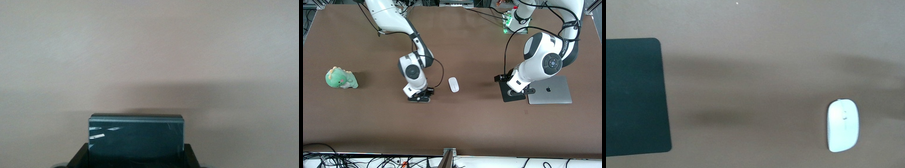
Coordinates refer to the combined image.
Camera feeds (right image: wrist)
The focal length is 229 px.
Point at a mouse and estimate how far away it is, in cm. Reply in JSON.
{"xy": [843, 124], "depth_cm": 42.7}
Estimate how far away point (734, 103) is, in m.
0.409
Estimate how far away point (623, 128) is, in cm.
39.9
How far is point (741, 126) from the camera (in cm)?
42.5
